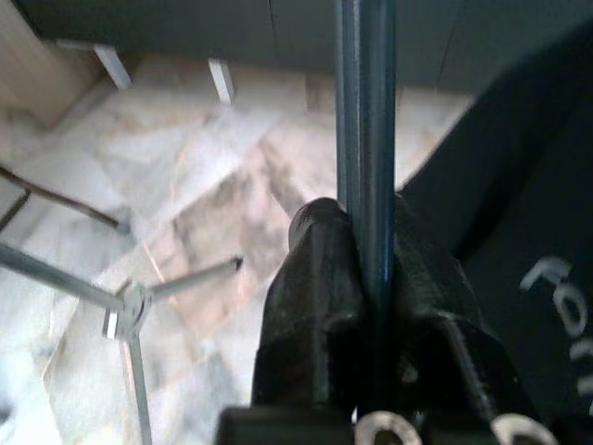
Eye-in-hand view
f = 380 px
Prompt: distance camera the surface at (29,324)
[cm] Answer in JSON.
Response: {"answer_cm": 87.9}

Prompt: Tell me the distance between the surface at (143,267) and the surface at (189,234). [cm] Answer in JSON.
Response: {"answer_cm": 13.8}

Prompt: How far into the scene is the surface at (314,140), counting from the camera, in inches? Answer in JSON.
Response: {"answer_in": 43.0}

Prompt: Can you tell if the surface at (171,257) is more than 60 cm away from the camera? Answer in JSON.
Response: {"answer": true}

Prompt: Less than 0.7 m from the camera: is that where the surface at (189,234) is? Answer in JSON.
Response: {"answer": false}

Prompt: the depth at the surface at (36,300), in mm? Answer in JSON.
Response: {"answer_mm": 906}

